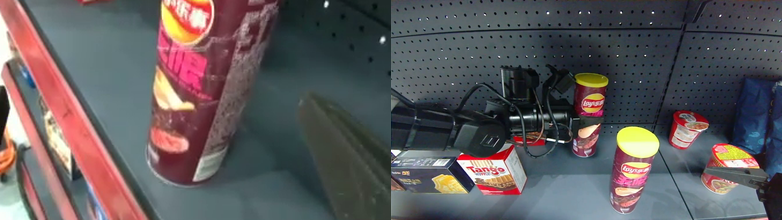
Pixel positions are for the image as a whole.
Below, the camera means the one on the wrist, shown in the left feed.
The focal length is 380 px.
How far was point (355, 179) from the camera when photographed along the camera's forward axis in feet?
0.328

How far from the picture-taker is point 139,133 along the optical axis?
0.349 meters

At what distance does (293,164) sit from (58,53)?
0.880 ft

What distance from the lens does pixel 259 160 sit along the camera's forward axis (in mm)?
351

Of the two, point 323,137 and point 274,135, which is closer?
point 323,137

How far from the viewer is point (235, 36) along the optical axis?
209mm

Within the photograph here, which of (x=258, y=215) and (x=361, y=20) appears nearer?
(x=258, y=215)

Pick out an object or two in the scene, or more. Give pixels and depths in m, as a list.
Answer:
- can (224,42): 0.212 m

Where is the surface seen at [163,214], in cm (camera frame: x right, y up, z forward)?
(-2.6, -8.3, 29.9)

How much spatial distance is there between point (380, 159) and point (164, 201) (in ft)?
0.747

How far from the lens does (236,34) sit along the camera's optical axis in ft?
0.684

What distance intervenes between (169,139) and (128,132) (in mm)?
77

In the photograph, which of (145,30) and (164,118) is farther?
(145,30)

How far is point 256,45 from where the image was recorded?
0.728ft

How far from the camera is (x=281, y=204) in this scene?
1.060ft

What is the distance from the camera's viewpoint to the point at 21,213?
1.160 m

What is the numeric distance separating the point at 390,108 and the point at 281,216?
187 mm

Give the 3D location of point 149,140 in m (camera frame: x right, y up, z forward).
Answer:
(-0.039, -0.026, 0.317)
